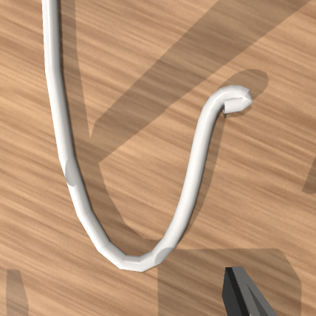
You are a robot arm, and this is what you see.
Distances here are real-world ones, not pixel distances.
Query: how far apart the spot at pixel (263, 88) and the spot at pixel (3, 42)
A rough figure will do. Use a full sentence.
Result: Taking depth into account, the spot at pixel (263, 88) and the spot at pixel (3, 42) are 10 centimeters apart.
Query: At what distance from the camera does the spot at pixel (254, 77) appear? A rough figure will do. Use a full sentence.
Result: From the lens, the spot at pixel (254, 77) is about 12 centimeters away.
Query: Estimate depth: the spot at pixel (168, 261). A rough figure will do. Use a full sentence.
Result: The scene depth at the spot at pixel (168, 261) is 12 centimeters.
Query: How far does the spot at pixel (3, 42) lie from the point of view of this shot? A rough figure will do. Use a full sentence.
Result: The distance from the camera to the spot at pixel (3, 42) is 12 centimeters.
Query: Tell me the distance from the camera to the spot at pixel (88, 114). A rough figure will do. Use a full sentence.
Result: The distance from the camera to the spot at pixel (88, 114) is 12 centimeters.
